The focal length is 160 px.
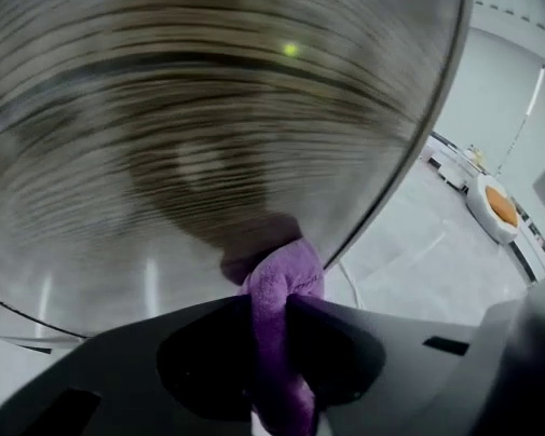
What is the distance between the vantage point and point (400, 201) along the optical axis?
0.951 metres

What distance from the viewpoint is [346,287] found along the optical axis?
0.479 m

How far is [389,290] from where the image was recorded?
1.601 ft

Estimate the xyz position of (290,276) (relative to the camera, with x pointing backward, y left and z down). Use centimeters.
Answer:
(-10.1, -1.2, 3.8)

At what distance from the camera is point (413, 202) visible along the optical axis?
1.000m

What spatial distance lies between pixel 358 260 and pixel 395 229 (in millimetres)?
363

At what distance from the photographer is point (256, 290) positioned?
9.1 centimetres

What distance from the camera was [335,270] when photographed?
1.691 ft

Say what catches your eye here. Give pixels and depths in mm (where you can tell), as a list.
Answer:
- glossy door (184,104)
- cloth (285,275): 99 mm
- floor (421,255)

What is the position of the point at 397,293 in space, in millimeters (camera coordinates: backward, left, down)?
(-486, -456, 270)

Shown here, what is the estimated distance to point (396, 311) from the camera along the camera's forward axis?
0.437 meters

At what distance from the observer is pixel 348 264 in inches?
21.18

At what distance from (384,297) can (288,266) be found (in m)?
0.578
